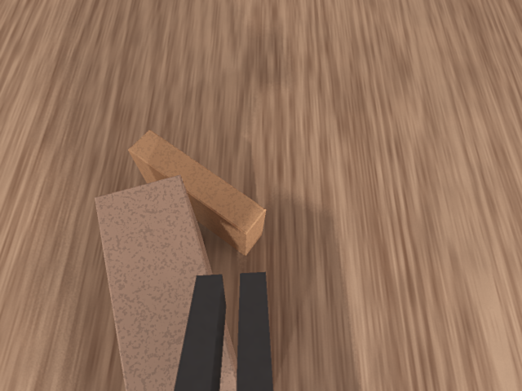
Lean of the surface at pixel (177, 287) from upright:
90 deg
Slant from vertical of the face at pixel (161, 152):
90 deg
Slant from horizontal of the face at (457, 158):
0 deg
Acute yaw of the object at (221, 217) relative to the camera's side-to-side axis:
36 deg
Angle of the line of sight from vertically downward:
25 deg
